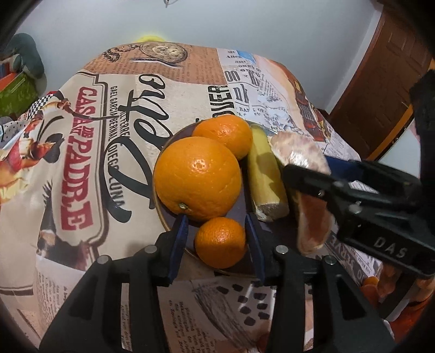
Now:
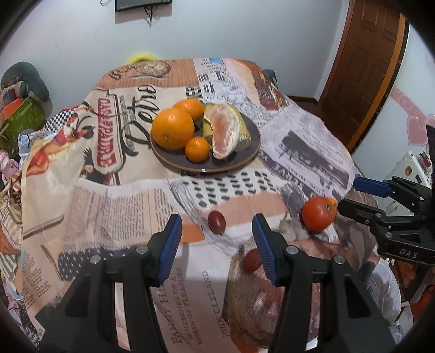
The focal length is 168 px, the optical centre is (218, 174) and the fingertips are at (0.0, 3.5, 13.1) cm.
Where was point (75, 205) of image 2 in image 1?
[42, 308]
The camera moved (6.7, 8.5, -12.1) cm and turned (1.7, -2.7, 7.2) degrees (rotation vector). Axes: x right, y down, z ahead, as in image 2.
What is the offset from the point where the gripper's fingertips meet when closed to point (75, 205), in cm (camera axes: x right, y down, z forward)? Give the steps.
Match in image 1: (42, 308)
Lens distortion: too large to triangulate
Depth by eye ≈ 16.4 cm
Right of the camera ≈ -19.4 cm
Down from the camera ≈ 4.1 cm
From the fingertips = (right, down, depth) - fingertips = (-19.4, 4.1, 16.4) - (0.0, 3.5, 13.1) = (-19.4, 0.6, 3.3) cm
Between the fingers? no
